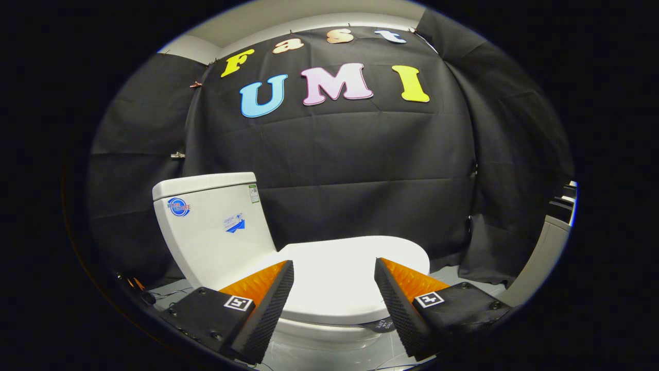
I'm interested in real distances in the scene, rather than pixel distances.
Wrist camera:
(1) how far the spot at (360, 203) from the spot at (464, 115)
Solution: 85 centimetres
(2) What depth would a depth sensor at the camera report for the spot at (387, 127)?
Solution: 70 centimetres
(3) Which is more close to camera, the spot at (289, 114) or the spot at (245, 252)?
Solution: The spot at (245, 252)
